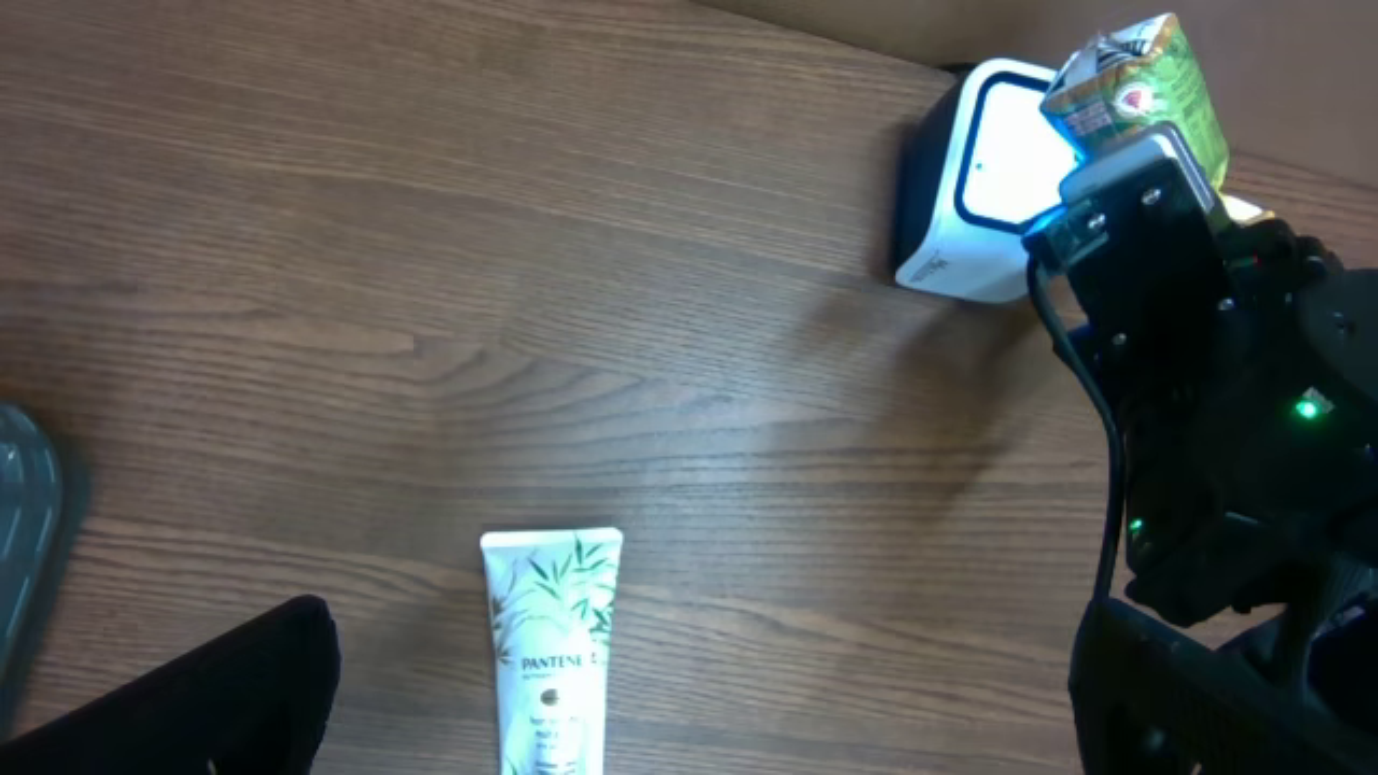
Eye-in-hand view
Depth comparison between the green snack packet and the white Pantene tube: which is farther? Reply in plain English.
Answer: When the green snack packet and the white Pantene tube are compared by camera distance, the farther is the white Pantene tube.
